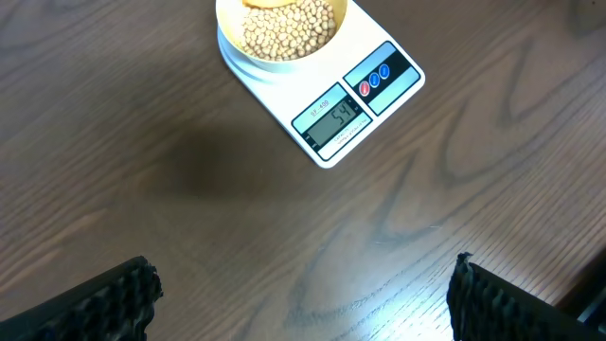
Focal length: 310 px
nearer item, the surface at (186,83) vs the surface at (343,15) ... the surface at (343,15)
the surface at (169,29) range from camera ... 362 mm
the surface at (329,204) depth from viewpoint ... 318 mm
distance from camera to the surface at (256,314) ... 299 mm
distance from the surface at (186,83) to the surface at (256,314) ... 259 mm
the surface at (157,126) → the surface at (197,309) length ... 198 mm
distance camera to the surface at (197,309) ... 301 mm
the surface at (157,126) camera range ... 339 mm
